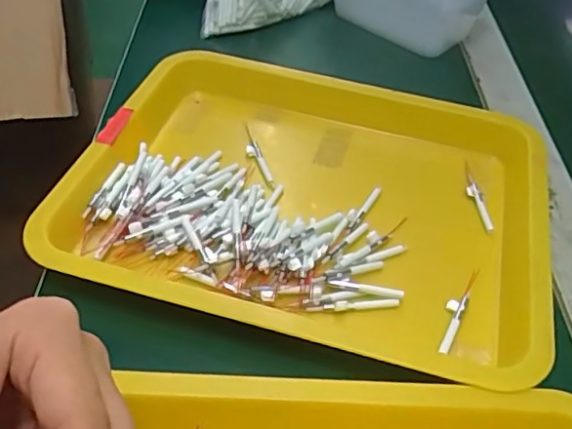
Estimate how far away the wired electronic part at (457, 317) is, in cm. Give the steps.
Endpoints: (474, 271), (445, 354)
Real size ≈ 5.7 cm
Size in pixels = √((474 − 445)² + (354 − 271)²) = 88 px
Focal length ≈ 580 px
Distance from the camera = focal length × real size ÷ size in pixels = 580 × 5.7 ÷ 88 = 37.6 cm
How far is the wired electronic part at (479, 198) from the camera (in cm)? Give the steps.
Endpoints: (465, 168), (493, 229)
Real size ≈ 5.2 cm
Size in pixels = √((493 − 465)² + (229 − 168)²) = 67 px
Distance from the camera = focal length × real size ÷ size in pixels = 580 × 5.2 ÷ 67 = 45.0 cm
